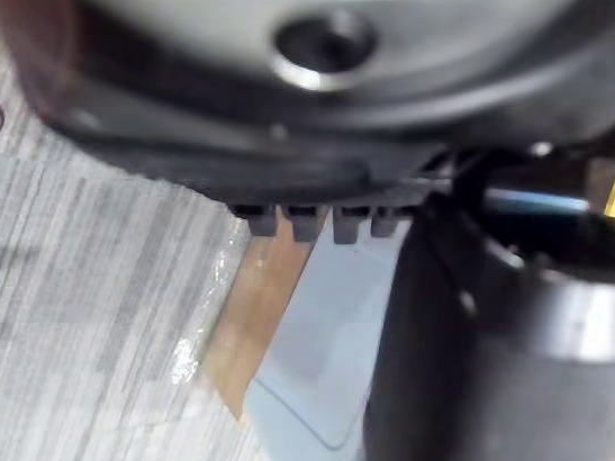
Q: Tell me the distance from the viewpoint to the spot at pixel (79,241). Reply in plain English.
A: Estimated at 26.2 inches.
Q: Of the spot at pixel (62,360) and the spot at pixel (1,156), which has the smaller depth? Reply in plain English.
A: The spot at pixel (1,156) is closer.
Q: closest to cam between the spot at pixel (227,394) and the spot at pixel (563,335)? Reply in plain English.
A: The spot at pixel (563,335) sits closer.
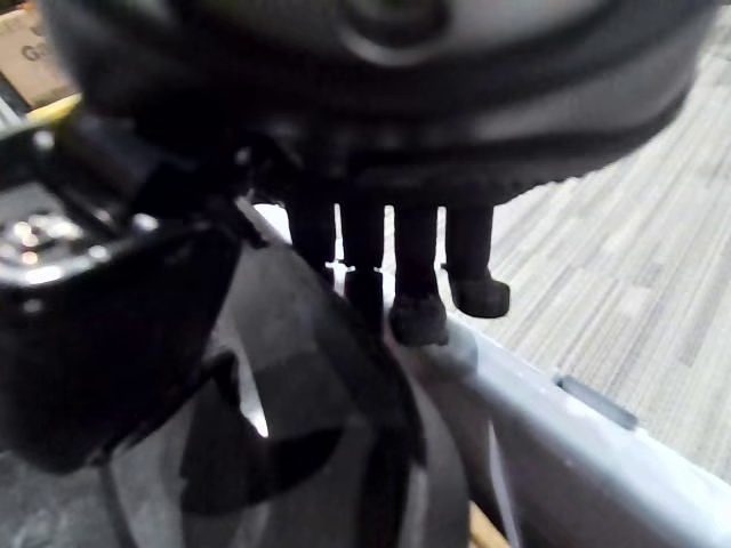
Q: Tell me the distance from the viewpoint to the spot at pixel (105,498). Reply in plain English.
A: Estimated at 4.4 inches.
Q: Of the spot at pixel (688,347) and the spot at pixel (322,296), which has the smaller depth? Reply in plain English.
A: The spot at pixel (322,296) is closer.
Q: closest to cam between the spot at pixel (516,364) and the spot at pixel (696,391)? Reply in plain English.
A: The spot at pixel (516,364) sits closer.
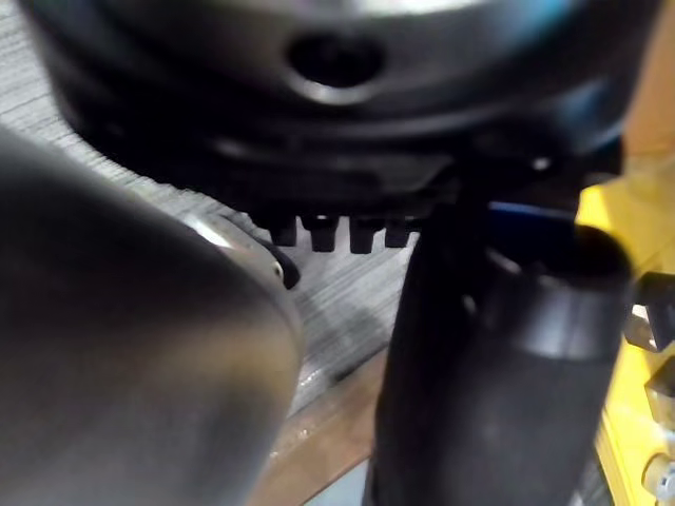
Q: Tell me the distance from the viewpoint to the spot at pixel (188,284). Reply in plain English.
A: Estimated at 2.9 inches.
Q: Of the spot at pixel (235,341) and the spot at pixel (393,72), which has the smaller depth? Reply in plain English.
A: The spot at pixel (393,72) is closer.
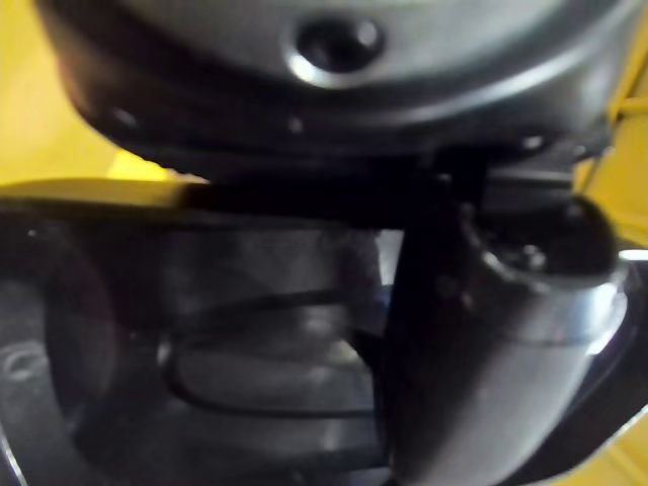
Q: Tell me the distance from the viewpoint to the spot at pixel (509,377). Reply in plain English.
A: Estimated at 1.6 inches.
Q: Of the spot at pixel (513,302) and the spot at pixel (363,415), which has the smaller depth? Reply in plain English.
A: The spot at pixel (513,302) is closer.
